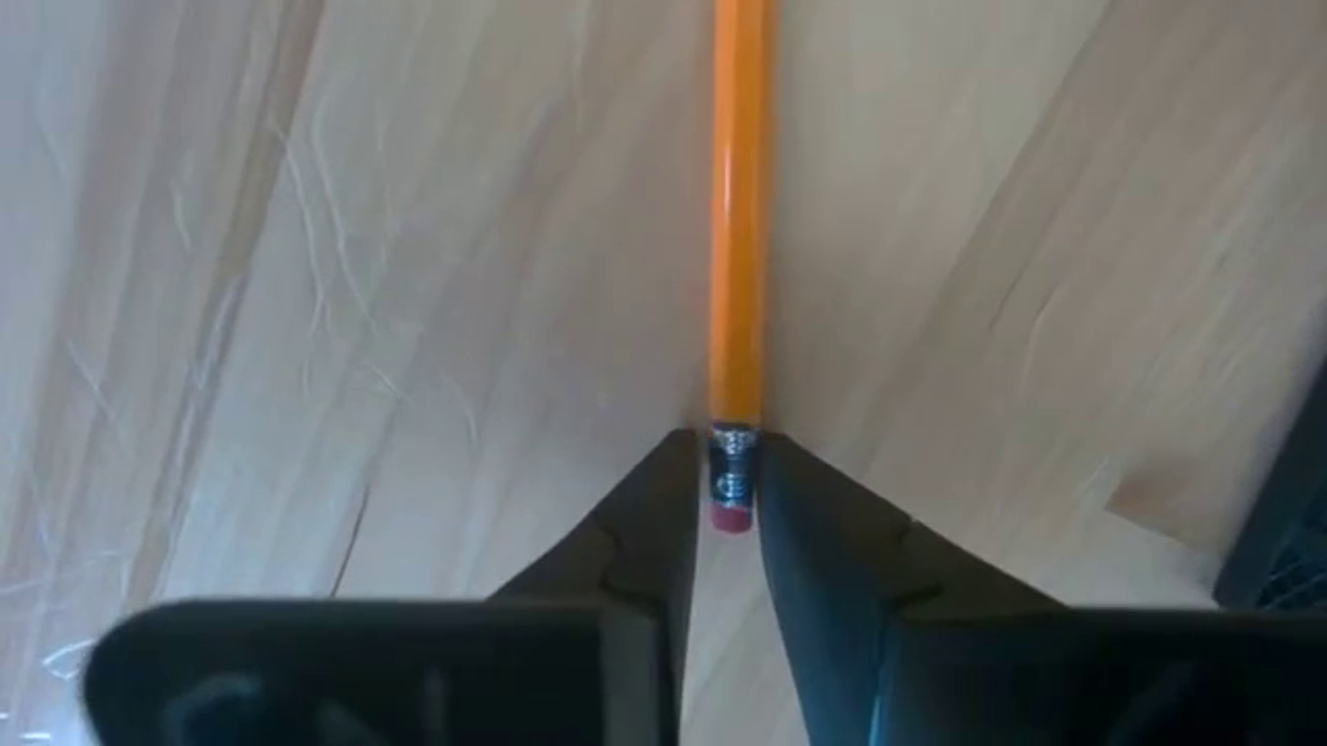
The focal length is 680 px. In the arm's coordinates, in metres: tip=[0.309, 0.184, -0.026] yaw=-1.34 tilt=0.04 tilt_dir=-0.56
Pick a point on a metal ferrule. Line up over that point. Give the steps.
Metal ferrule: pixel (730, 450)
Where the gripper would land: (726, 489)
Gap right in the image ≈ -0.001 m
Gap up in the image ≈ 0.013 m
Image right, in the arm's axes = (cos(yaw), sin(yaw)) = (cos(-1.34), sin(-1.34)) = (0.229, -0.973)
Image up, in the arm's axes = (-sin(yaw), cos(yaw)) = (0.973, 0.229)
Move = gap right × image right + gap up × image up = -0.001 × (0.229, -0.973) + 0.013 × (0.973, 0.229) = (0.012, 0.004) m
Goal = tip + move = (0.309, 0.184) + (0.012, 0.004) = (0.321, 0.188) m
Length of the move = √(0.012² + 0.004²) = 0.013 m
Lined up already (within 0.02 m)? 0.013 < 0.02, so yes
